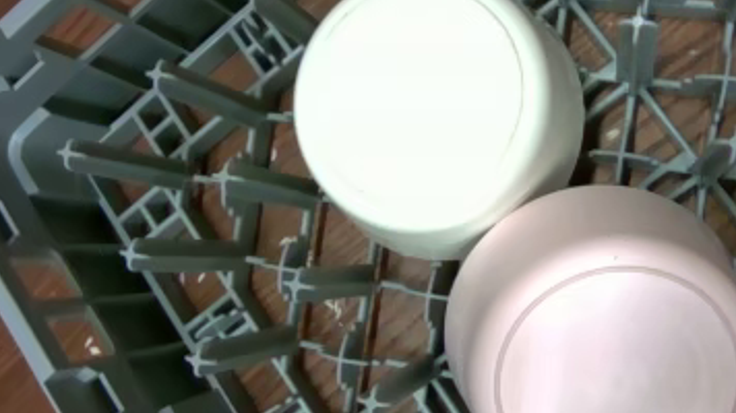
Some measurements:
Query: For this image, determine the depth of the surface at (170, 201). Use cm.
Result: About 36.9 cm.
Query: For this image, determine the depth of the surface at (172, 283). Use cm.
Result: About 38.1 cm.
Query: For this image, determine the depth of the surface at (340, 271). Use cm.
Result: About 31.5 cm.
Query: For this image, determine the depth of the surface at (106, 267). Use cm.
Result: About 36.2 cm.
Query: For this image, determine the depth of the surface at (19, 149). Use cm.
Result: About 35.4 cm.
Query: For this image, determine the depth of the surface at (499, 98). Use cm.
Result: About 23.3 cm.
